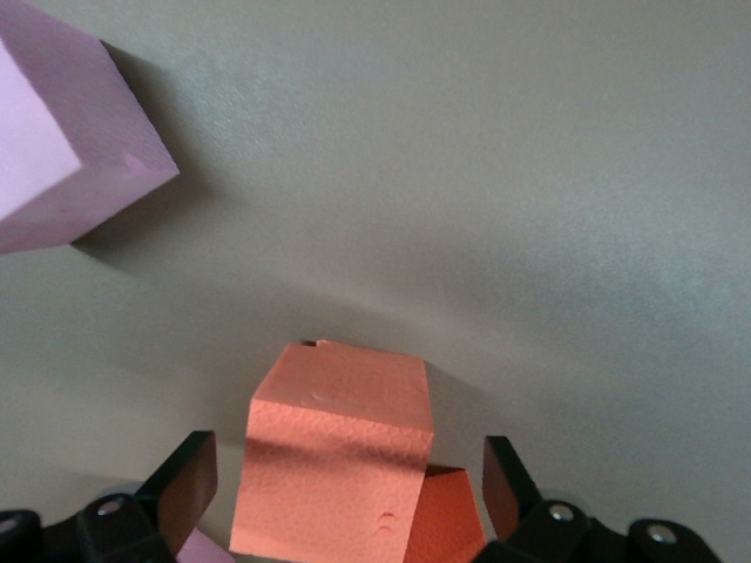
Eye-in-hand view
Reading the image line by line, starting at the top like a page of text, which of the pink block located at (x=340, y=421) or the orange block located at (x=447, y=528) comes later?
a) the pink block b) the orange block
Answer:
b)
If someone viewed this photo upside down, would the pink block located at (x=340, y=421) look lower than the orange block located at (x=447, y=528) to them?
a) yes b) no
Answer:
a)
